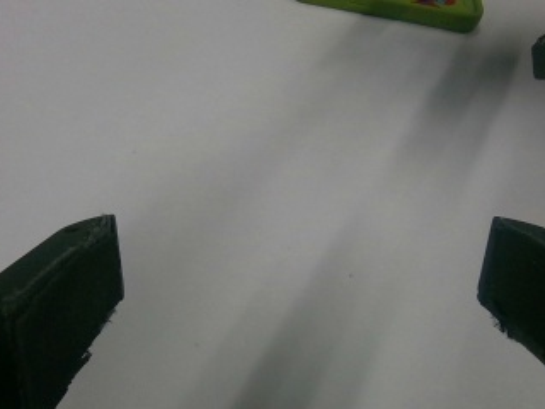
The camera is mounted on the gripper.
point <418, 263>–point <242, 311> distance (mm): 87
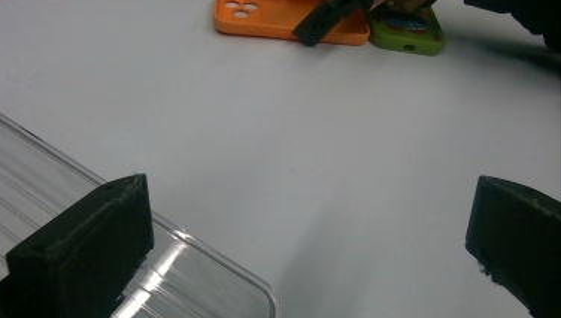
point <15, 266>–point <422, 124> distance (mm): 268
